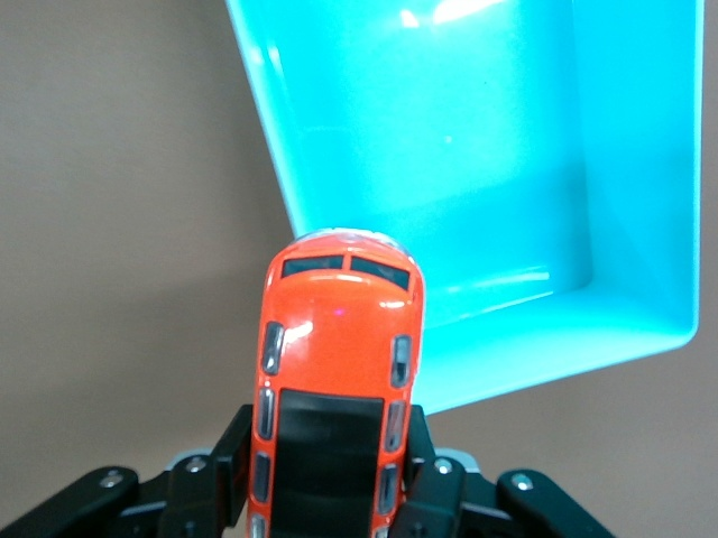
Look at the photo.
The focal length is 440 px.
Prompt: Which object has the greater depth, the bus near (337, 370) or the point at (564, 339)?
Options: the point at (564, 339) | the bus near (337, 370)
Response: the point at (564, 339)

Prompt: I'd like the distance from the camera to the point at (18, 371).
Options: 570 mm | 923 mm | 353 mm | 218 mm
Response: 353 mm

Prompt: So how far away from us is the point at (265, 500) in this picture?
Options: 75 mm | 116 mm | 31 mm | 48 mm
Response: 116 mm

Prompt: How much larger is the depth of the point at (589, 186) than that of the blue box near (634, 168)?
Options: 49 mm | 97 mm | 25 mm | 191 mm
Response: 49 mm

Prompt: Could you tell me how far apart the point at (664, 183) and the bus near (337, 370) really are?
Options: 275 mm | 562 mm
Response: 275 mm

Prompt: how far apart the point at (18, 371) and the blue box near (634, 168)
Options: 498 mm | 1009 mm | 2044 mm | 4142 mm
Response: 498 mm

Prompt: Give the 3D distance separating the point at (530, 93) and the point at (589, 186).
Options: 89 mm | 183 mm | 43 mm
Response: 89 mm

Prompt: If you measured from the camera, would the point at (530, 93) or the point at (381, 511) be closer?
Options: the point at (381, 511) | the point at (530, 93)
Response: the point at (381, 511)

